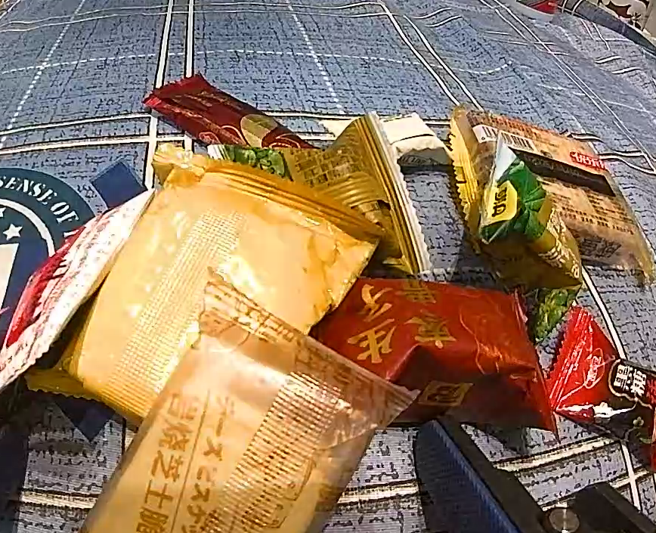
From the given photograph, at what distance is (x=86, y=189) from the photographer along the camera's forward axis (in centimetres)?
15.4

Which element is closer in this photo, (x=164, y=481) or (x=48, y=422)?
(x=164, y=481)

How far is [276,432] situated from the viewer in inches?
3.04

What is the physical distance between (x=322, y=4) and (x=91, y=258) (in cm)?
28.9

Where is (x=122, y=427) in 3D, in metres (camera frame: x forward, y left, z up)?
(0.104, 0.050, -0.041)

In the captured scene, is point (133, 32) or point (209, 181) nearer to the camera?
point (209, 181)

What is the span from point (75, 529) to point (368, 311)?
0.087 metres

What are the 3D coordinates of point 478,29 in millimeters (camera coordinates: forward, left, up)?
(334, -133, 190)

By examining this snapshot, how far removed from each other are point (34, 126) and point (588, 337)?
23.8cm

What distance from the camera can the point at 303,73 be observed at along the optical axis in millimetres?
229

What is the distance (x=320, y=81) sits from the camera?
0.739ft

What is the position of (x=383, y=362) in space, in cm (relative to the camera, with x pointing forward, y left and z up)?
(9.7, -1.2, -2.0)

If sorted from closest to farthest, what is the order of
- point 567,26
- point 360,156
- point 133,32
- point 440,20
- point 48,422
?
point 48,422, point 360,156, point 133,32, point 440,20, point 567,26

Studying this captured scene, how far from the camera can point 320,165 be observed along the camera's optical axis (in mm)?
133

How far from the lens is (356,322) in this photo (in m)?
0.108

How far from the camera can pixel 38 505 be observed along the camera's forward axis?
85 mm

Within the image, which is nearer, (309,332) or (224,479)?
(224,479)

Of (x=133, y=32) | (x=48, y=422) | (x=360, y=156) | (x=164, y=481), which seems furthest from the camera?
(x=133, y=32)

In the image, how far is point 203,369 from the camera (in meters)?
0.079

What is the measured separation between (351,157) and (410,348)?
0.065m

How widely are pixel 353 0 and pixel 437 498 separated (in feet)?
1.118

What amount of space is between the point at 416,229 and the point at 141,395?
9.7 cm

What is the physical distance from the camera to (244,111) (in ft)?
0.589
